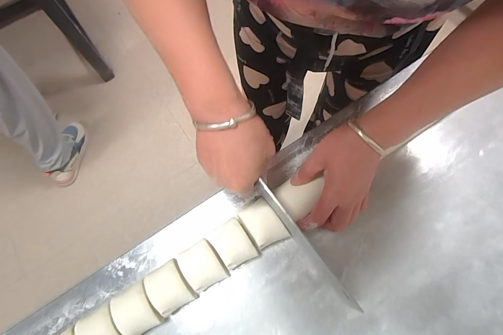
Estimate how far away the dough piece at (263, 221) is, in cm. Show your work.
Opposite edges: (250, 205), (275, 242)
True size ≈ 5.7 cm
Size in the image = √((275 − 250)² + (242 − 205)²) = 45 px
Focal length ≈ 290 px
Distance = focal length × true size ÷ size in the image = 290 × 5.7 ÷ 45 = 36.7 cm
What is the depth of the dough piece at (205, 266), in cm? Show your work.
Opposite edges: (189, 247), (212, 285)
True size ≈ 5.4 cm
Size in the image = √((212 − 189)² + (285 − 247)²) = 44 px
Distance = focal length × true size ÷ size in the image = 290 × 5.4 ÷ 44 = 35.6 cm
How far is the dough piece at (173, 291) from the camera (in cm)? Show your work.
Opposite edges: (154, 270), (179, 308)
True size ≈ 5.5 cm
Size in the image = √((179 − 154)² + (308 − 270)²) = 45 px
Distance = focal length × true size ÷ size in the image = 290 × 5.5 ÷ 45 = 35.4 cm
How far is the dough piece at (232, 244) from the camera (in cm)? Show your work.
Opposite edges: (219, 226), (244, 262)
True size ≈ 5.5 cm
Size in the image = √((244 − 219)² + (262 − 226)²) = 44 px
Distance = focal length × true size ÷ size in the image = 290 × 5.5 ÷ 44 = 36.2 cm
